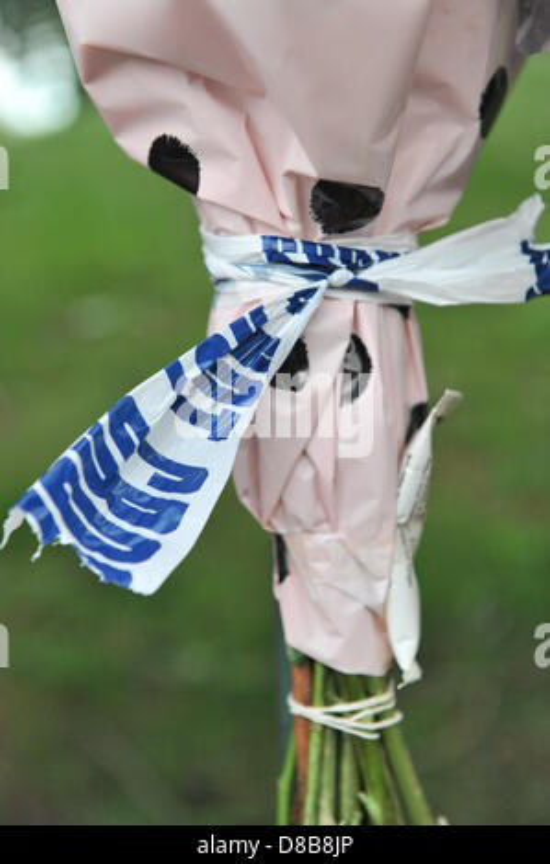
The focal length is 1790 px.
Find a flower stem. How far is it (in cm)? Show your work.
Location: (315, 752)
Edges: (311, 824), (319, 664)
Apparent span = √((319 − 311)² + (824 − 664)²) = 160 px
True span ≈ 7.5 cm
Depth = focal length × true span / apparent span = 1790 × 7.5 / 160 = 83.9 cm
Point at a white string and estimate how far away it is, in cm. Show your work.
Location: (352, 714)
Edges: (291, 712), (401, 716)
Apparent span = √((401 − 291)² + (716 − 712)²) = 110 px
True span ≈ 5.1 cm
Depth = focal length × true span / apparent span = 1790 × 5.1 / 110 = 83.0 cm
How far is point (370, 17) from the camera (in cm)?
72.9
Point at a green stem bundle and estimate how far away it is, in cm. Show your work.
Location: (352, 767)
Edges: (311, 662), (374, 824)
Apparent span = √((374 − 311)² + (824 − 662)²) = 174 px
True span ≈ 8.2 cm
Depth = focal length × true span / apparent span = 1790 × 8.2 / 174 = 84.4 cm
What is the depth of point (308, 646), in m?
0.824
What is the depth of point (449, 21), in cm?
77.8
